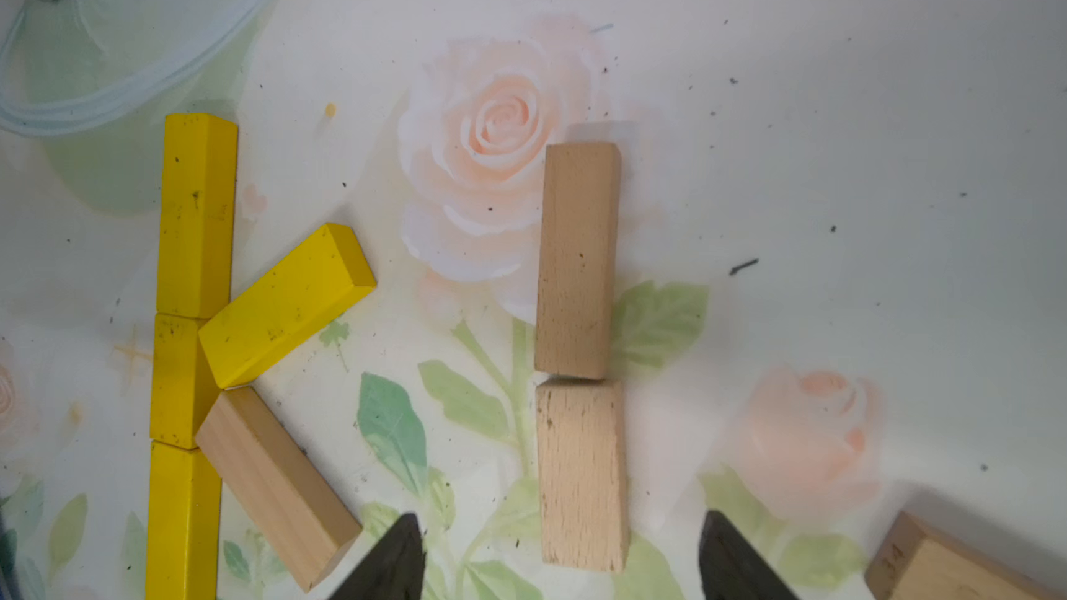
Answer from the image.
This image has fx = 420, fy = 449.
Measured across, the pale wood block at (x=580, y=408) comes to 3 cm.
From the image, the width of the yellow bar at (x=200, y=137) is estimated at 3 cm.
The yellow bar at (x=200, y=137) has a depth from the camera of 19 cm.
